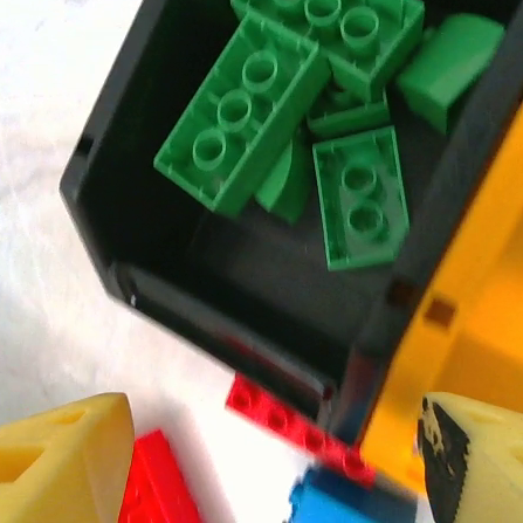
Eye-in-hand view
- After turning the image 90 degrees counterclockwise, is the green lego near (x=221, y=149) above or below the blue lego near (x=325, y=496)?
- Below.
- If a banner gradually covered the image from the top down, which of the green lego near (x=221, y=149) or the blue lego near (x=325, y=496) would be hidden first?
- The green lego.
